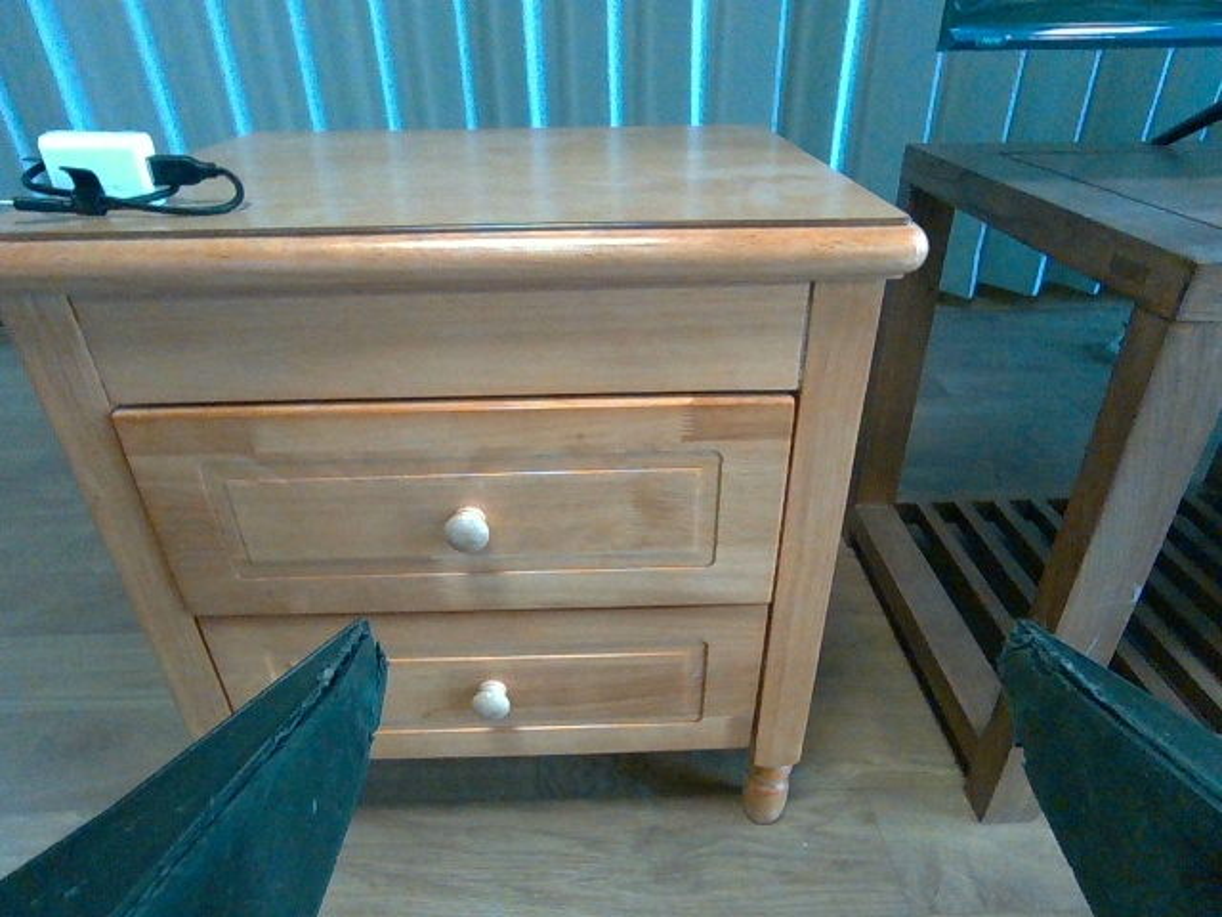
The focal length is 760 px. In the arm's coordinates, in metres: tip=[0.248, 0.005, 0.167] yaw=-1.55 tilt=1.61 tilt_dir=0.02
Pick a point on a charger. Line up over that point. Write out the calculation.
Charger: pixel (96, 161)
Spot straight below the gripper: below the image
Gap right in the image: about -0.267 m
Gap up in the image: about 0.329 m
Image right, in the arm's axes = (cos(yaw), sin(yaw)) = (cos(-1.55), sin(-1.55)) = (0.021, -1.000)
Image up, in the arm's axes = (-sin(yaw), cos(yaw)) = (1.000, 0.021)
Move = gap right * image right + gap up * image up = -0.267 * (0.021, -1.000) + 0.329 * (1.000, 0.021) = (0.323, 0.274) m
New position = tip + move = (0.248, 0.005) + (0.323, 0.274) = (0.571, 0.279) m
Length of the move = sqrt(0.323^2 + 0.274^2) = 0.424 m
Lined up to begin with (within 0.02 m)? 0.424 >= 0.02, so no
